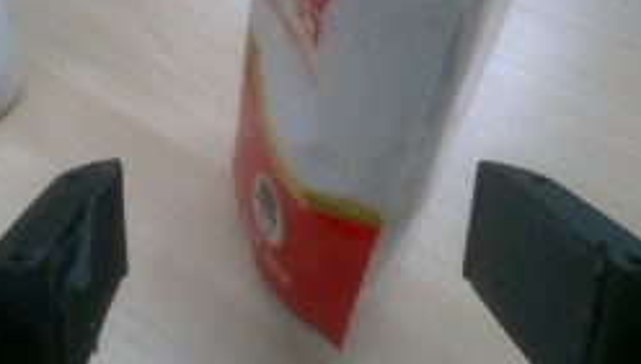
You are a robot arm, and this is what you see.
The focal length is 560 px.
Question: Please determine whether the spot at (197,184) is closer to the camera than the spot at (182,14). Return JSON.
Answer: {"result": true}

Question: Please determine whether the spot at (440,362) is closer to the camera than the spot at (233,197). Return JSON.
Answer: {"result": true}

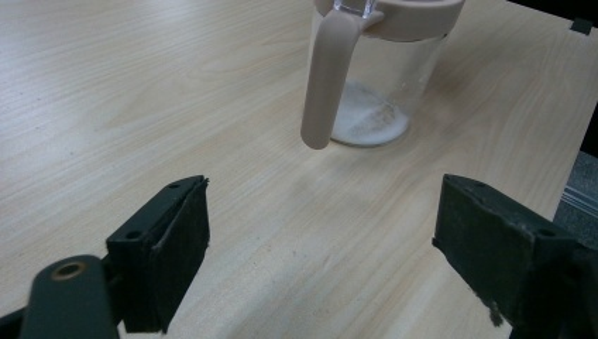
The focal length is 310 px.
Question: Please determine whether the spot at (148,225) is closer to the camera than the spot at (299,33). Return JSON.
Answer: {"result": true}

Question: Please determine whether the spot at (287,96) is closer to the camera than the spot at (333,247). Return JSON.
Answer: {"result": false}

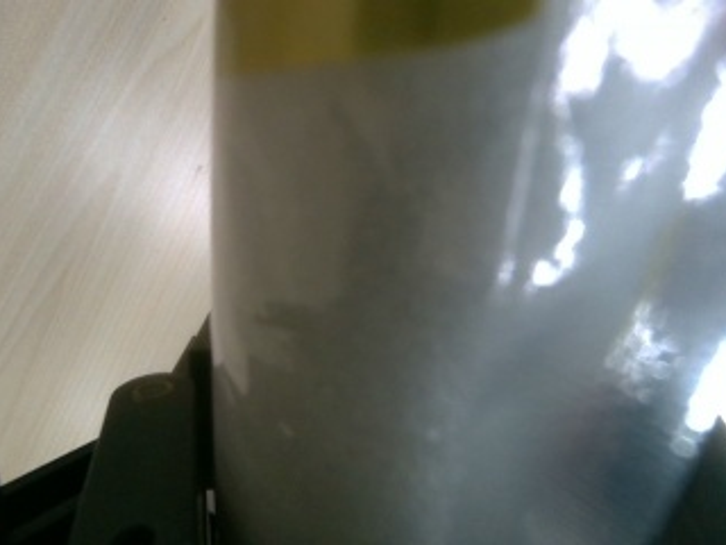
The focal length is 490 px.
Question: Please determine whether the spot at (35,350) is closer to the camera than the spot at (180,112). Return JSON.
Answer: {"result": true}

Question: Please determine whether the spot at (123,280) is closer to the camera than the spot at (159,42). Return JSON.
Answer: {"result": false}

